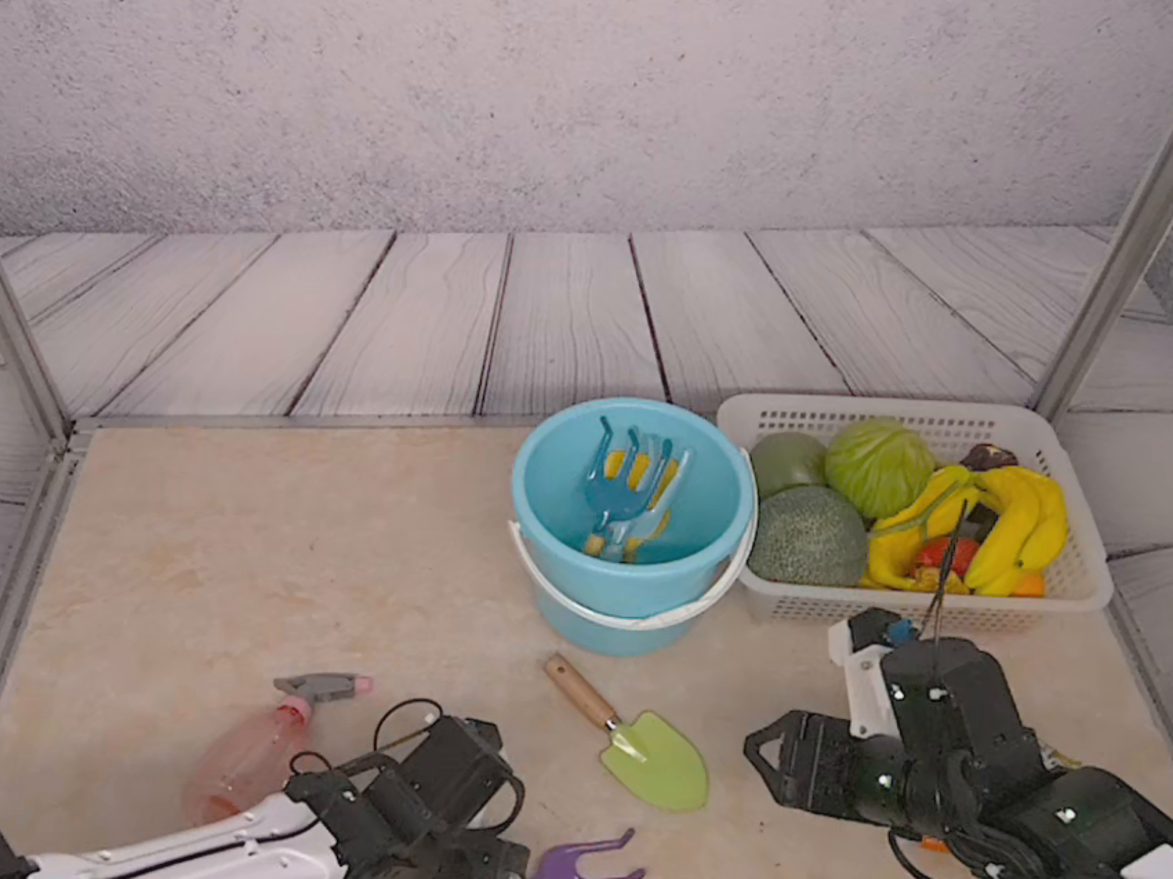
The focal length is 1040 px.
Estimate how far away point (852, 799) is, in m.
0.694
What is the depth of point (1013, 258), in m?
1.110
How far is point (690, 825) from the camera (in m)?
0.914
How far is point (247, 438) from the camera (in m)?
1.236
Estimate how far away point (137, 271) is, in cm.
111.8
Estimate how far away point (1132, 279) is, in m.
1.089
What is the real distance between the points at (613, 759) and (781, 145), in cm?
60.6
